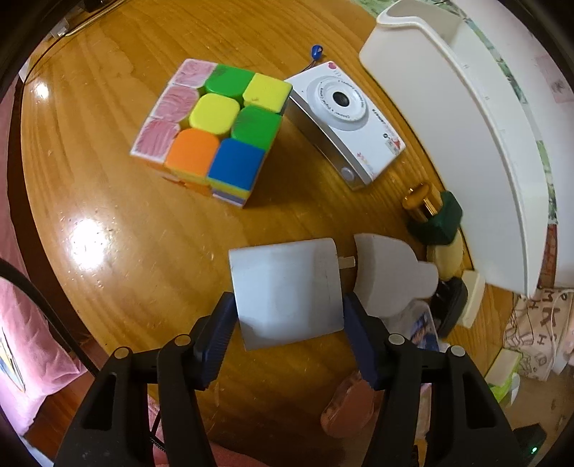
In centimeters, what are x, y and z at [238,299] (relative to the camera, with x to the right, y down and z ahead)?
(-2.2, 2.6, 9.4)

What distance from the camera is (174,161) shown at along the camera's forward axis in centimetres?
7.1

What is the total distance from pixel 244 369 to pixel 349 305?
90mm

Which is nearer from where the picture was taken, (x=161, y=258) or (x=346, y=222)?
(x=161, y=258)

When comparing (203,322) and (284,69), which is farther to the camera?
(284,69)

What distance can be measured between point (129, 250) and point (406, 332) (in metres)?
0.189

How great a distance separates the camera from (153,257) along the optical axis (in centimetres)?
11.7

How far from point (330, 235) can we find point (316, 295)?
0.054 metres

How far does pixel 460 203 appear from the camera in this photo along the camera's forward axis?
0.531 feet

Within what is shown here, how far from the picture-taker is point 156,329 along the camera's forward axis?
0.385ft

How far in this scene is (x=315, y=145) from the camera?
139 millimetres

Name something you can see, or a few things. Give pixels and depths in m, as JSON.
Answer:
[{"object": "wooden table", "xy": [136, 258], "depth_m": 0.114}, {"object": "large white bin", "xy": [448, 125], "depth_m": 0.124}, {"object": "white rounded adapter", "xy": [391, 273], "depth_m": 0.133}, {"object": "white charger block", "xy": [283, 287], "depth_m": 0.098}, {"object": "colourful puzzle cube", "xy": [211, 137], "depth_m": 0.074}]

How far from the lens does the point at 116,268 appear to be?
0.110 meters

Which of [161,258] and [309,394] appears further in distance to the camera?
[309,394]

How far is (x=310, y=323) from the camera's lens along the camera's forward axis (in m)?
0.102

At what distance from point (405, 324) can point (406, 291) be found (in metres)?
0.024

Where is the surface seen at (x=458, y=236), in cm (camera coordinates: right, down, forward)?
(16.0, -0.3, 16.1)

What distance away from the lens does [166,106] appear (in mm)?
68
